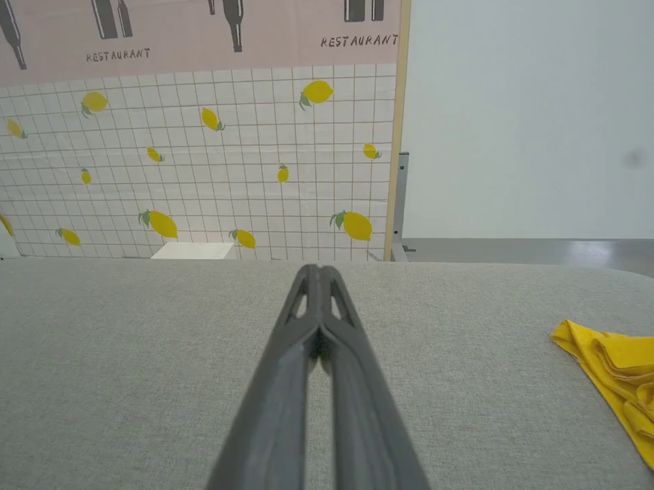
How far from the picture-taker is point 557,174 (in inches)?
41.34

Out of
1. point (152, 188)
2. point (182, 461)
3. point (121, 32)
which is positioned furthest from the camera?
point (152, 188)

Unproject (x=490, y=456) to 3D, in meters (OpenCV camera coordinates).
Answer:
(0.107, 0.139, 0.223)

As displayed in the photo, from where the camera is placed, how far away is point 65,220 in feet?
3.351

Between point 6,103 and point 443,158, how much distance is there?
127.8cm

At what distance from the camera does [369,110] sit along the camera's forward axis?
0.836m

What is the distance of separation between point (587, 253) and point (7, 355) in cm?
145.3

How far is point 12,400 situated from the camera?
25.5 centimetres

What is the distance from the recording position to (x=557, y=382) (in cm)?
28.0

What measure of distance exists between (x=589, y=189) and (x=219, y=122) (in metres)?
1.122

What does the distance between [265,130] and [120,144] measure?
16.43 inches

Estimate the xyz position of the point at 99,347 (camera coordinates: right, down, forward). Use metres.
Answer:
(-0.219, 0.099, 0.309)

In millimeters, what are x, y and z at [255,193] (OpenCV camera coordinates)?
(-202, -146, 946)

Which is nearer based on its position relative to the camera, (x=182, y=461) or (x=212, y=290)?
(x=182, y=461)

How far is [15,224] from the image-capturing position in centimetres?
103.7

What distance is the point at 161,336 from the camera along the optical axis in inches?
12.70

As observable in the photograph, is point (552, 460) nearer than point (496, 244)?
Yes

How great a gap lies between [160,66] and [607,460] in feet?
3.367

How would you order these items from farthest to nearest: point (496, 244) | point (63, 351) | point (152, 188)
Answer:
point (496, 244) > point (152, 188) > point (63, 351)

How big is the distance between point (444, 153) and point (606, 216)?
575 mm

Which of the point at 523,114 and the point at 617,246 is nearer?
the point at 523,114

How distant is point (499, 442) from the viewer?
23.2cm

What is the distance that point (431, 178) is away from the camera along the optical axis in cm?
107.5
